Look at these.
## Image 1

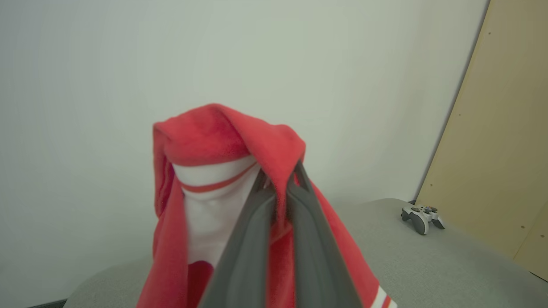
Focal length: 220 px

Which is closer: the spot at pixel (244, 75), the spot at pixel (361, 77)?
spot at pixel (244, 75)

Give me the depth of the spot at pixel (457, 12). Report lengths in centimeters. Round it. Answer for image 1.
82

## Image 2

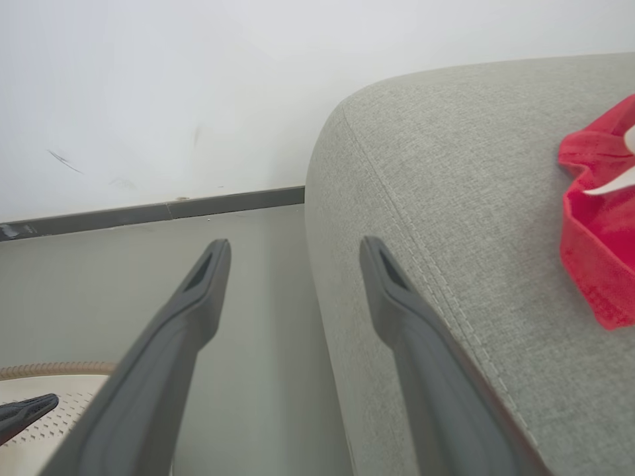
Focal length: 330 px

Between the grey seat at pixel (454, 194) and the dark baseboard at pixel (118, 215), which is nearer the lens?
grey seat

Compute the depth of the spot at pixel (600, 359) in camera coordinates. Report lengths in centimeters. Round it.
13

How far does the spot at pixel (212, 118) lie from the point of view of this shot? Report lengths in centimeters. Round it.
59

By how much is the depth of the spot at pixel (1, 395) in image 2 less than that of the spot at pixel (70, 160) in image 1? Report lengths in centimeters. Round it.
19

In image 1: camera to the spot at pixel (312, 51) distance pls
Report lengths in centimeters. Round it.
65

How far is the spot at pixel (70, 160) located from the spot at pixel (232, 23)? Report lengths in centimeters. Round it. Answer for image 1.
51

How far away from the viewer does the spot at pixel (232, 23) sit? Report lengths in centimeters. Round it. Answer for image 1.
55

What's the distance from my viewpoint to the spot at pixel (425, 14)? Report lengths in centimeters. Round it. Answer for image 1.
77

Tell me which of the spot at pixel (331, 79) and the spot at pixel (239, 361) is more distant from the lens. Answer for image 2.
spot at pixel (331, 79)

